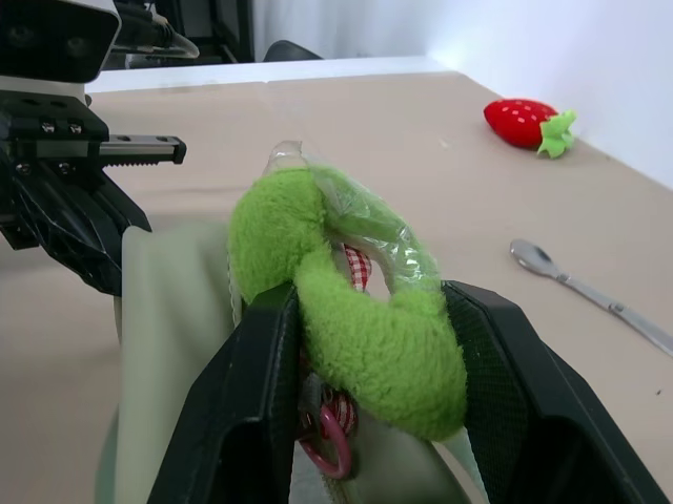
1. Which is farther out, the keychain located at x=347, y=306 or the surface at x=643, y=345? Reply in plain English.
I think the surface at x=643, y=345.
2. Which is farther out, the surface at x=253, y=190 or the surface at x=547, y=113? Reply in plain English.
I think the surface at x=547, y=113.
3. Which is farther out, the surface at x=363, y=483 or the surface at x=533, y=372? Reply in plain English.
I think the surface at x=363, y=483.
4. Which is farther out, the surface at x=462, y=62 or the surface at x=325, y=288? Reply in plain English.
I think the surface at x=462, y=62.
